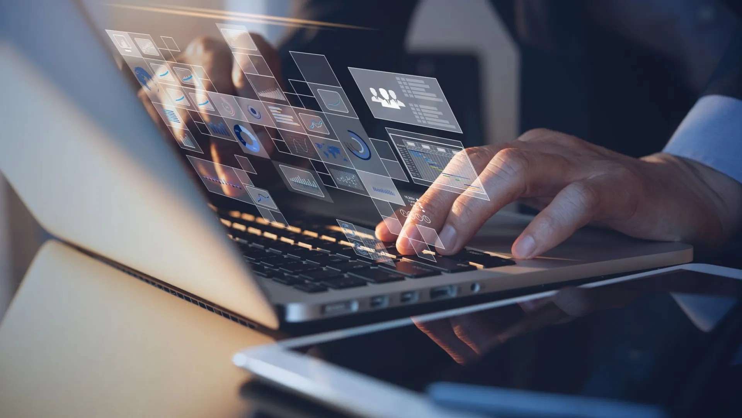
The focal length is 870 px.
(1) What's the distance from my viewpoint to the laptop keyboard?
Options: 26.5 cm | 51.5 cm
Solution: 51.5 cm
